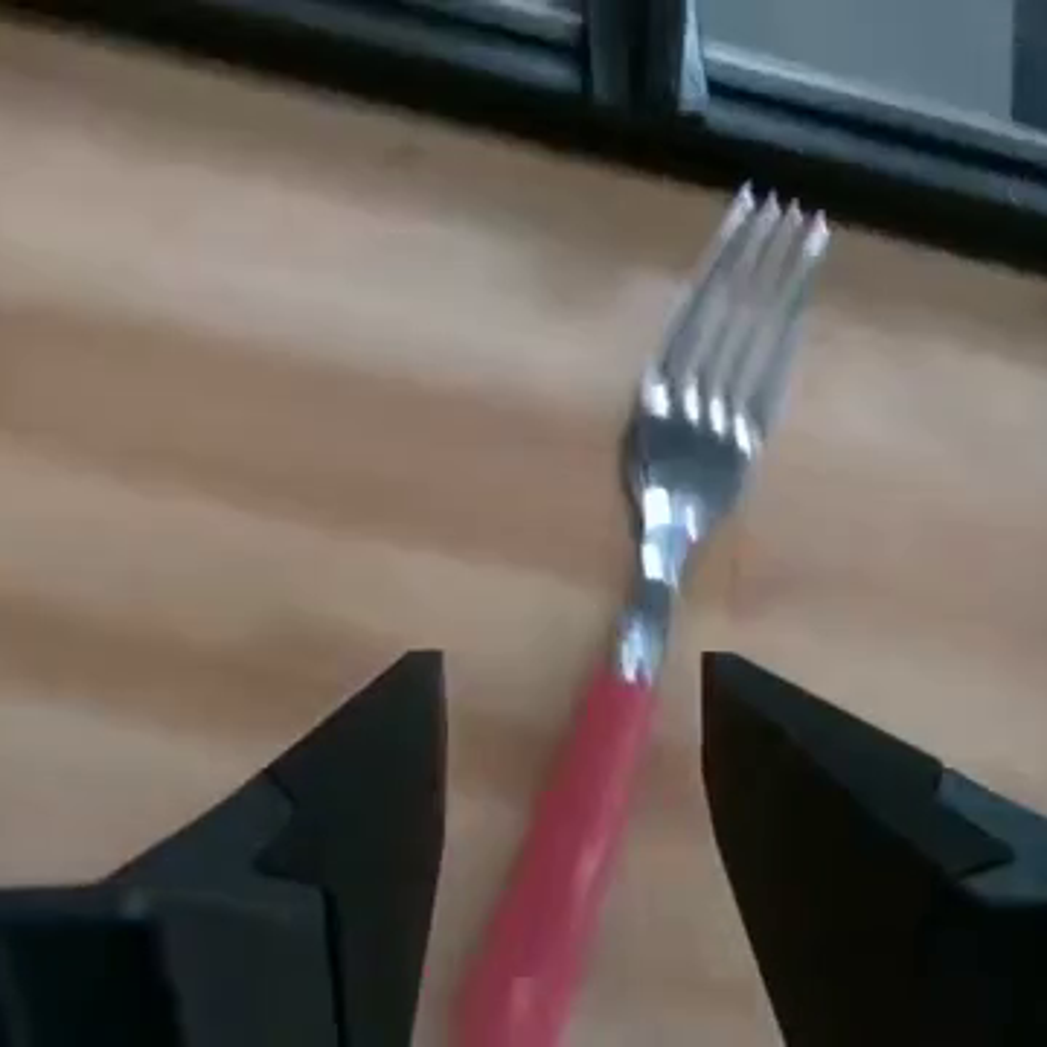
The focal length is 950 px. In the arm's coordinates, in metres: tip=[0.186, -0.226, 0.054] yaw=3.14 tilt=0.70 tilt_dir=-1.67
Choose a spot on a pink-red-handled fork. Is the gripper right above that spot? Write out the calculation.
Pink-red-handled fork: pixel (597, 777)
Where the gripper would land: (521, 750)
Gap right in the image ≈ 0.013 m
Gap up in the image ≈ -0.005 m
Image right, in the arm's axes = (cos(yaw), sin(yaw)) = (cos(3.14), sin(3.14)) = (-1.000, 0.002)
Image up, in the arm's axes = (-sin(yaw), cos(yaw)) = (-0.002, -1.000)
Move = gap right × image right + gap up × image up = 0.013 × (-1.000, 0.002) + (-0.005) × (-0.002, -1.000) = (-0.013, 0.005) m
New position = tip + move = (0.186, -0.226) + (-0.013, 0.005) = (0.173, -0.221) m
Length of the move = √((-0.013)² + 0.005²) = 0.014 m
Lined up (within 0.02 m)? 0.014 < 0.02, so yes
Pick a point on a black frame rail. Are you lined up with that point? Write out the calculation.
Black frame rail: pixel (943, 149)
Where the gripper would land: (521, 750)
Gap right in the image ≈ 0.094 m
Gap up in the image ≈ 0.130 m
Image right, in the arm's axes = (cos(yaw), sin(yaw)) = (cos(3.14), sin(3.14)) = (-1.000, 0.002)
Image up, in the arm's axes = (-sin(yaw), cos(yaw)) = (-0.002, -1.000)
Move = gap right × image right + gap up × image up = 0.094 × (-1.000, 0.002) + 0.130 × (-0.002, -1.000) = (-0.094, -0.130) m
New position = tip + move = (0.186, -0.226) + (-0.094, -0.130) = (0.092, -0.356) m
Length of the move = √((-0.094)² + (-0.130)²) = 0.160 m
Lined up (within 0.02 m)? 0.160 ≥ 0.02, so no
